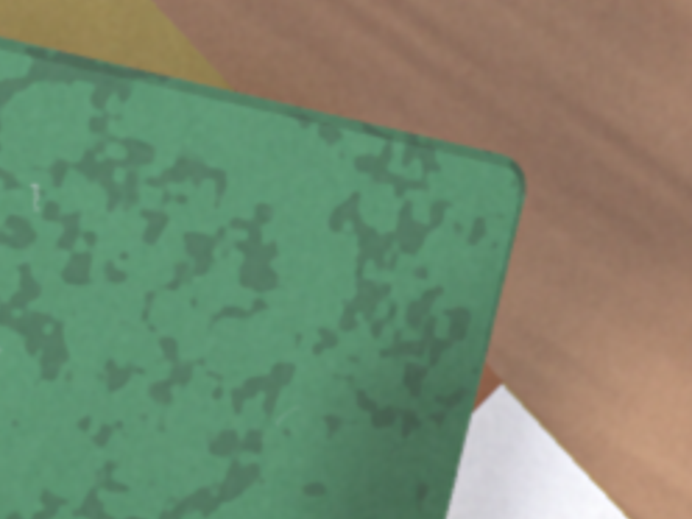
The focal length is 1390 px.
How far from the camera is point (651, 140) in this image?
0.160 meters

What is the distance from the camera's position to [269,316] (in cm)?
11.4

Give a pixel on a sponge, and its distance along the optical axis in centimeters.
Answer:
[96,361], 11.0 centimeters

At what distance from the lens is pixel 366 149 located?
0.375 ft

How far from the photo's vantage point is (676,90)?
160mm

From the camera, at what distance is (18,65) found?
105 mm

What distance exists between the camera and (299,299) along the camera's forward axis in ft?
0.376

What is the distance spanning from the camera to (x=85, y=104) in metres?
0.107
